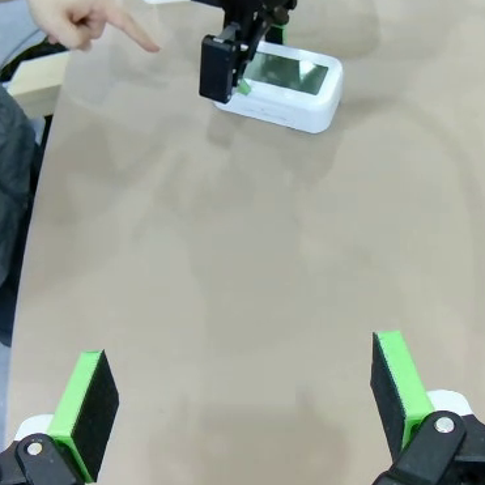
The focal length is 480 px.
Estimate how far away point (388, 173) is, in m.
0.45
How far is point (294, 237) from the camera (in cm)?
43.9
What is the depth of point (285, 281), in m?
0.42
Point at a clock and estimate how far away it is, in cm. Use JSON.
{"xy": [292, 90], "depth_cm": 45.3}
